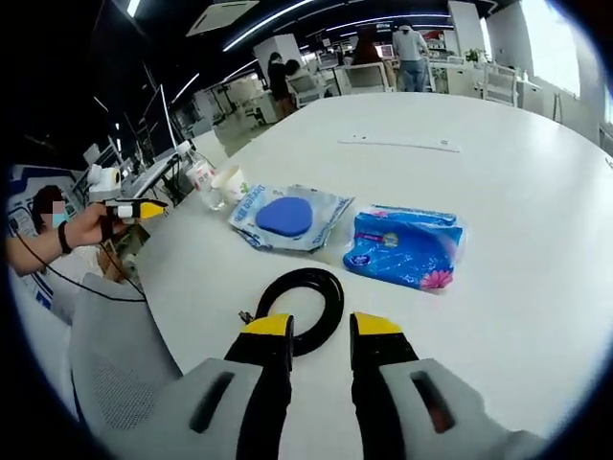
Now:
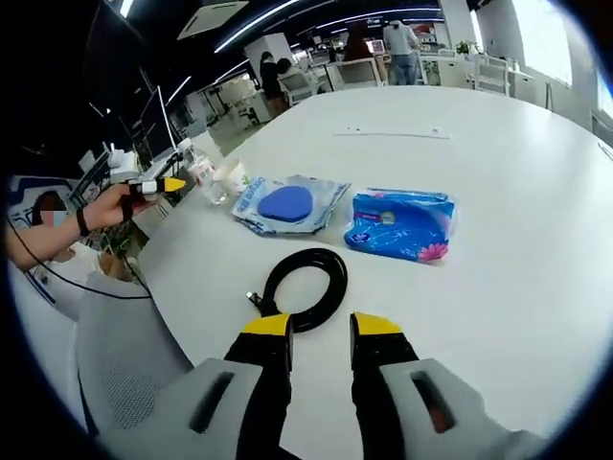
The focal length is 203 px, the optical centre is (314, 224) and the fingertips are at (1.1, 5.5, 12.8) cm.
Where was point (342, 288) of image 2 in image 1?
[338, 312]
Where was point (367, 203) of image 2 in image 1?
[369, 223]
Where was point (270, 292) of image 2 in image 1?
[263, 312]
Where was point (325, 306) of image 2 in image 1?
[320, 330]
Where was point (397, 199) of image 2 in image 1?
[403, 220]
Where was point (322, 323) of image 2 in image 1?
[317, 347]
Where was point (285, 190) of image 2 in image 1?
[285, 200]
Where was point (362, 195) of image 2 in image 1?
[365, 215]
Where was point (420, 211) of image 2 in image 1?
[425, 234]
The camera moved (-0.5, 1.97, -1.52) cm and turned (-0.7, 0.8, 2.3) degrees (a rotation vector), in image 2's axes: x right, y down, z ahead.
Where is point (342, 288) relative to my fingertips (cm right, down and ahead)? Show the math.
Same point in image 1: (338, 312)
Lens distortion: too large to triangulate
Depth ≈ 20.6 cm
Right of the camera ≈ 2.9 cm
Down from the camera ≈ 6.7 cm
Offset = (right, down, depth) − fingertips = (2.9, 6.7, 20.6) − (1.1, 5.5, 12.8) = (1.8, 1.2, 7.8) cm
Between the fingers? no
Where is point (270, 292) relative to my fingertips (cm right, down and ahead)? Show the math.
Same point in image 1: (263, 312)
Lens distortion: too large to triangulate
Depth ≈ 23.0 cm
Right of the camera ≈ -5.3 cm
Down from the camera ≈ 8.2 cm
Offset = (right, down, depth) − fingertips = (-5.3, 8.2, 23.0) − (1.1, 5.5, 12.8) = (-6.4, 2.7, 10.2) cm
Between the fingers? no
